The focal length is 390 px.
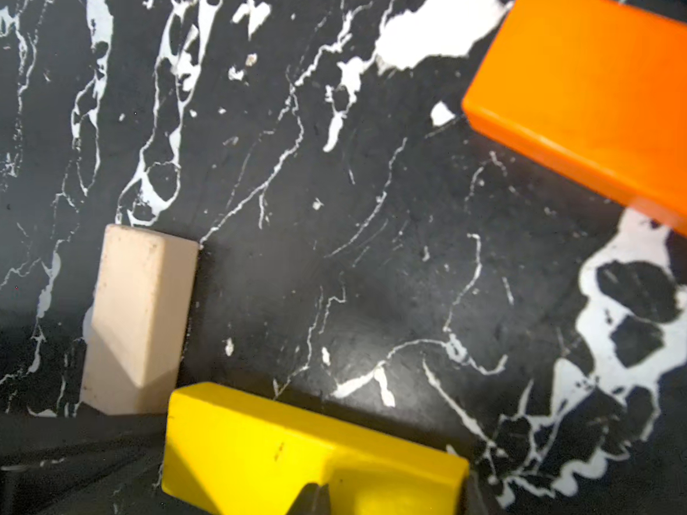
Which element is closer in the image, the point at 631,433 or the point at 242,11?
the point at 631,433

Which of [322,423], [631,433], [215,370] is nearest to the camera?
[631,433]

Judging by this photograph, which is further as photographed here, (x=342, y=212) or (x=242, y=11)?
(x=242, y=11)

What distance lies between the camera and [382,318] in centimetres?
10.9

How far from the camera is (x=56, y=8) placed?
0.199 m

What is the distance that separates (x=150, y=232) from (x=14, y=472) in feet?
0.229

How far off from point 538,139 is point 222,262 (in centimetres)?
10.5

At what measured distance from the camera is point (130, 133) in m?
0.168

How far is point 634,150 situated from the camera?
7.0cm

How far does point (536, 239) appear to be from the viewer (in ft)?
0.295

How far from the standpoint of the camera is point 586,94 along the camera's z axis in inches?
2.97

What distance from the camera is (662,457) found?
0.240 feet

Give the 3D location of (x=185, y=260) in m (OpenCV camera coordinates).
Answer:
(-0.052, 0.002, 0.142)

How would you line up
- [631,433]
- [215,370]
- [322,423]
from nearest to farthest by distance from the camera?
[631,433] < [322,423] < [215,370]

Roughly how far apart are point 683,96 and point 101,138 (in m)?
0.196

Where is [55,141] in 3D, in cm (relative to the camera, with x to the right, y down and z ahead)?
(-12.4, -4.7, 19.4)

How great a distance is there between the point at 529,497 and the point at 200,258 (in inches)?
4.84

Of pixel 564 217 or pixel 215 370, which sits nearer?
pixel 564 217

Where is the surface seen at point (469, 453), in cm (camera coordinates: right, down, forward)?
(3.2, 4.6, 9.3)

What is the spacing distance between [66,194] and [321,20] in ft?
0.435

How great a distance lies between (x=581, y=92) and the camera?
7.6cm

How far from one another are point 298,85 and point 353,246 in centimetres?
5.2

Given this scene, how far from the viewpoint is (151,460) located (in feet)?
0.425
